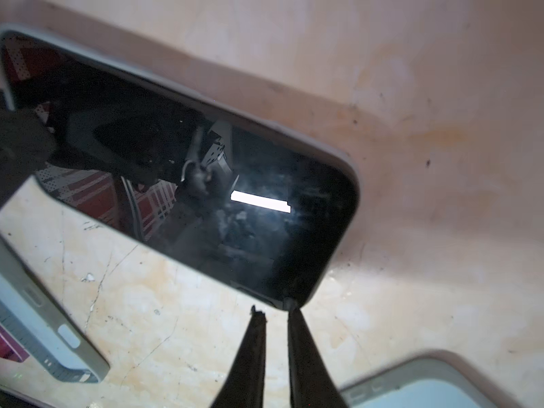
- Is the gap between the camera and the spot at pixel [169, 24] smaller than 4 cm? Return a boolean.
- False
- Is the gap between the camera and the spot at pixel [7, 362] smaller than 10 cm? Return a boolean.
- False
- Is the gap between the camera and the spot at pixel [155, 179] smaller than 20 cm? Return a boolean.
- True
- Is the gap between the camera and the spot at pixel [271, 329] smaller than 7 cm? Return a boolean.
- False
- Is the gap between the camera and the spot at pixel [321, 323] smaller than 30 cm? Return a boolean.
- True
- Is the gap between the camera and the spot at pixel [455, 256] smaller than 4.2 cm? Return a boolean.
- False
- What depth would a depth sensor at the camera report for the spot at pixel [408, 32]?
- 6.4 cm.
